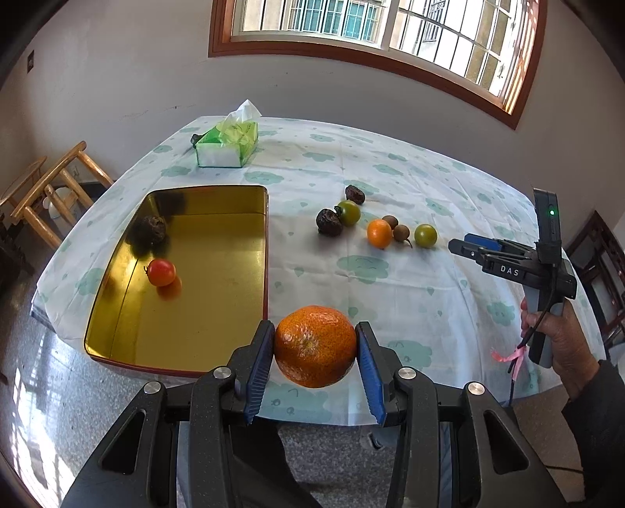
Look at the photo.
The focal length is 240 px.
- please estimate depth for the worktop at (390, 163)
Answer in mm.
- 521 millimetres
- From where the camera sits, does the green tomato at (349, 213) lie nearer than the large orange mandarin at (314, 346)? Yes or no?
- no
- Taking 200 millimetres as the threshold, is the dark wrinkled fruit at (152, 229) beyond it from the camera? Yes or no?
- yes
- Need the camera-distance difference: the gold-lined toffee tin at (234, 203) minus the red tomato at (161, 272). Answer in mm.
- 90 millimetres
- Which of the spot at pixel (328, 284) and the green tissue pack at (228, 145) is at the greater distance from the camera?
- the green tissue pack at (228, 145)
- the spot at pixel (363, 291) further from lens than the spot at pixel (350, 358)
Yes or no?
- yes
- If I'm looking through this camera, how far away is the spot at pixel (472, 239), in mm?
- 294 millimetres
- Taking 50 millimetres as the threshold, is the spot at pixel (380, 349) beyond it from the camera? Yes or no?
- yes
